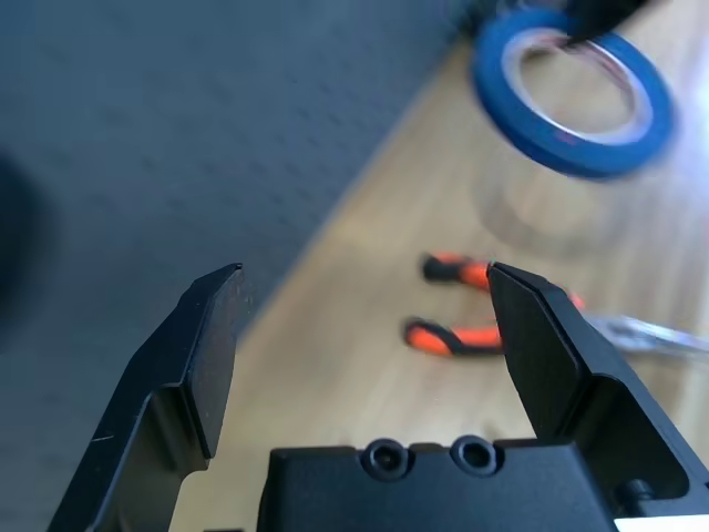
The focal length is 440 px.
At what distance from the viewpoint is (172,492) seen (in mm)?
85

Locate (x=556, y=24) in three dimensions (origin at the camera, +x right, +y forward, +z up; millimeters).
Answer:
(116, 251, 140)

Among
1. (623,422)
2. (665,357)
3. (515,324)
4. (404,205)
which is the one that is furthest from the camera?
(404,205)

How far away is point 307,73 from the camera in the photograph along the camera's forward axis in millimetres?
265

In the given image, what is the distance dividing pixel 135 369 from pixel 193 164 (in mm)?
148

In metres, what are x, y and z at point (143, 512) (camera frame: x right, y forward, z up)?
(-0.035, 0.072, -0.040)

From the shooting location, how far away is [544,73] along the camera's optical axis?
0.41 meters

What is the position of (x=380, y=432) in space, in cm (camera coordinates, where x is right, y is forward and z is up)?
(1.5, 26.0, -9.7)

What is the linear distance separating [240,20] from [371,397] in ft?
0.72

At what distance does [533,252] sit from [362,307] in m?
0.12

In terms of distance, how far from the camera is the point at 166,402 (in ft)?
0.26

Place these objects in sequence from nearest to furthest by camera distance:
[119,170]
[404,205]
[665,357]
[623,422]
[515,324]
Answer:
[623,422] → [515,324] → [119,170] → [665,357] → [404,205]

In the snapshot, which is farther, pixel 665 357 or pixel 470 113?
pixel 470 113

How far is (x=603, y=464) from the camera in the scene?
8.6cm

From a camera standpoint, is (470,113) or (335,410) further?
(470,113)

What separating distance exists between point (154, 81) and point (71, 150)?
45 millimetres

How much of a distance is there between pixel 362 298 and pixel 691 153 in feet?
0.86

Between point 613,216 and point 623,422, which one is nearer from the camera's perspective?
point 623,422

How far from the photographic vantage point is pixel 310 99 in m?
0.28

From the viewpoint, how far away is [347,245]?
13.21 inches

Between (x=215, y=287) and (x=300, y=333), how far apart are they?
0.20 metres

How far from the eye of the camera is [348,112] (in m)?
0.32

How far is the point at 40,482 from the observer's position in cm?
18.8
